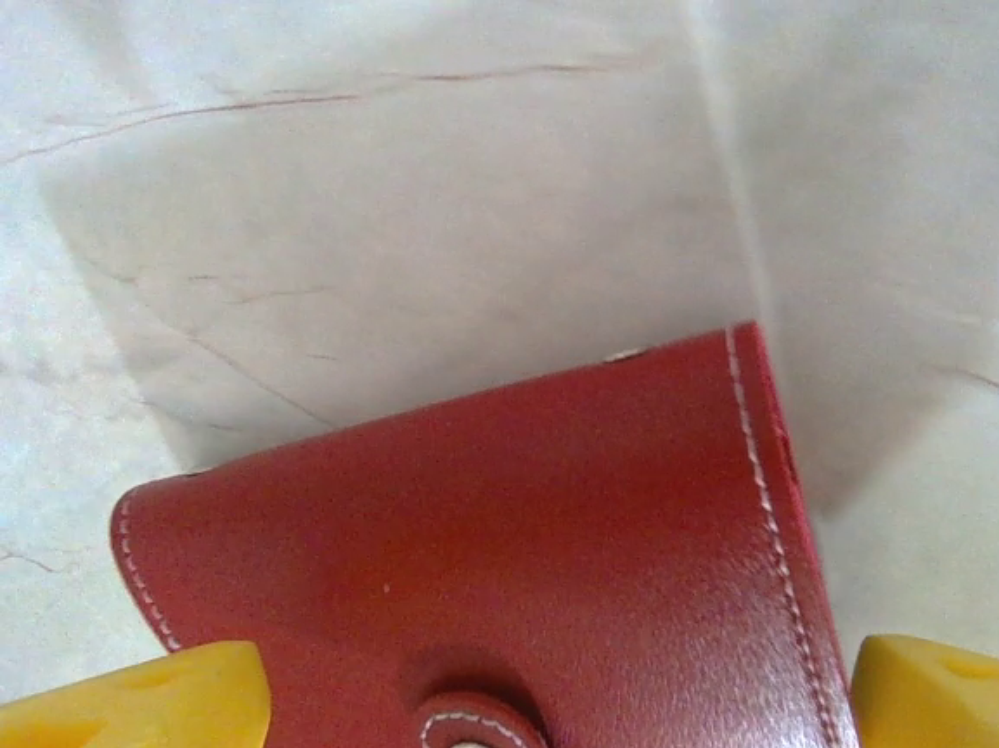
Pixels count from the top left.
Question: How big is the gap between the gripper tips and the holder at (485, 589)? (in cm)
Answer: 1.7 cm.

